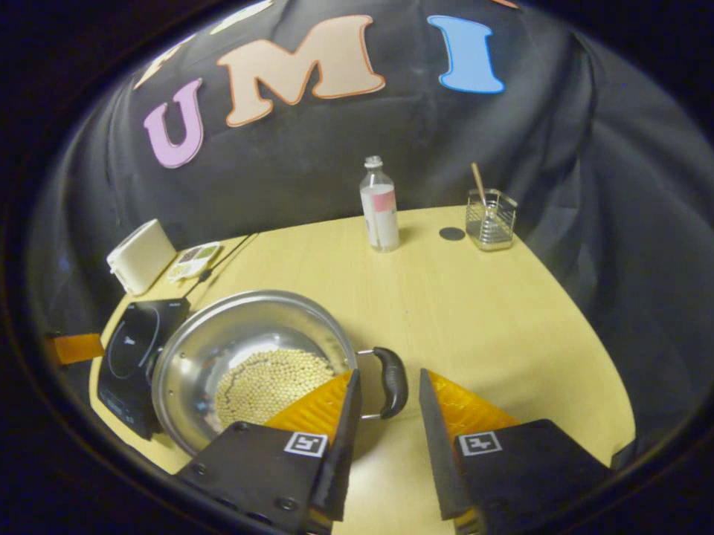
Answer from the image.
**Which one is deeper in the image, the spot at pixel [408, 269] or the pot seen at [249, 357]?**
The spot at pixel [408, 269].

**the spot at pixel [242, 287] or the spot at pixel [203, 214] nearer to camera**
The spot at pixel [242, 287].

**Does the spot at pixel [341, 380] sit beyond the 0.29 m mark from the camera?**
Nope.

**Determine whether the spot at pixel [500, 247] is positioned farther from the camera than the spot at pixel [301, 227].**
Nope.

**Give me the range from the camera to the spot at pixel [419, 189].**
0.539 m.

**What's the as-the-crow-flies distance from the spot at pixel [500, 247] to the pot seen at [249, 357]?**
0.462 m.

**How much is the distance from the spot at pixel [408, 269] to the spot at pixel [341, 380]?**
0.293 m.

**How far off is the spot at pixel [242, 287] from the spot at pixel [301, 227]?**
0.251 m.

